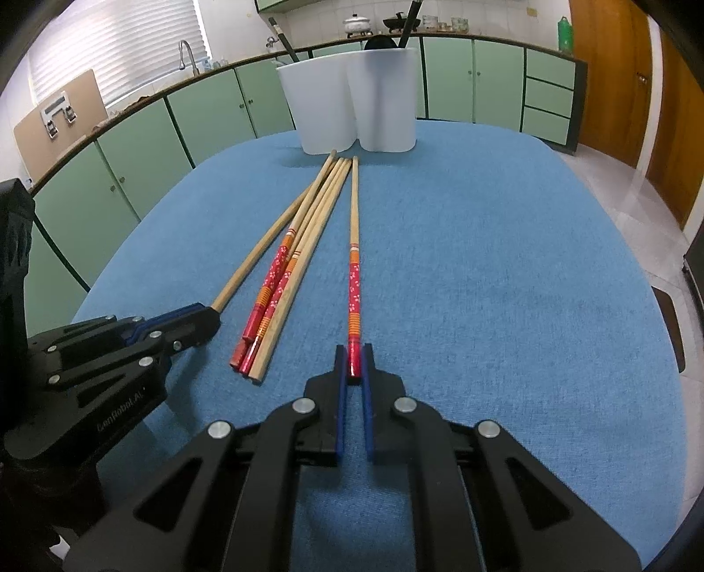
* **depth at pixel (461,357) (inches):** 4.8
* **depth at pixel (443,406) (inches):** 4.3
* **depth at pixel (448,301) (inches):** 5.7
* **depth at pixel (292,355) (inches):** 5.4
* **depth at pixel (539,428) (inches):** 3.5
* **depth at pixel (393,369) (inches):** 4.9
